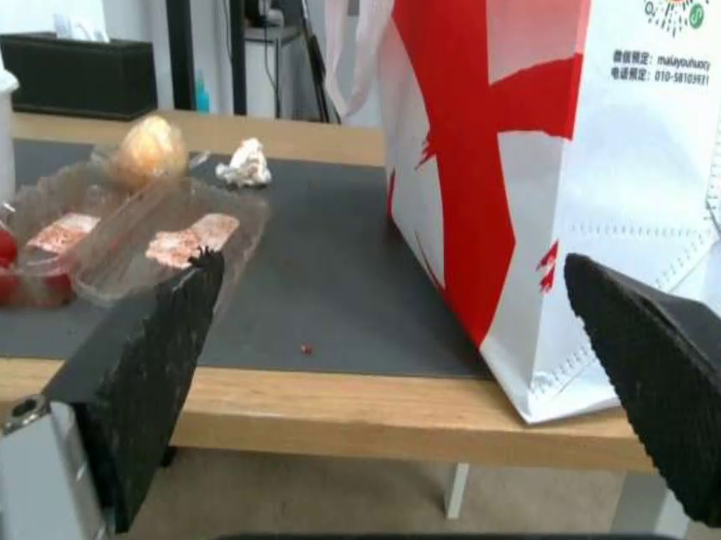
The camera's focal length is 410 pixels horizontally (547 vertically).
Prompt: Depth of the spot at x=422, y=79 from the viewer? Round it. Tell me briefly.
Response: Around 12 inches.

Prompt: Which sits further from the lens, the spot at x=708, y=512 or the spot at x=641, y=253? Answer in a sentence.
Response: The farther one is the spot at x=641, y=253.

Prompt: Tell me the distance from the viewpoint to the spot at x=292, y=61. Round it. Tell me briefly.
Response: About 98 inches.

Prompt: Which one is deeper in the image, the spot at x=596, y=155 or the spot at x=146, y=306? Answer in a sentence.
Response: The spot at x=596, y=155, it's more distant.

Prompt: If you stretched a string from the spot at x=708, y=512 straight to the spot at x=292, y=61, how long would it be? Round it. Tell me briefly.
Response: Roughly 104 inches.

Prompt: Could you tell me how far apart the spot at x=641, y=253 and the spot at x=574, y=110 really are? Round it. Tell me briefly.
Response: Best guess: 3 inches.

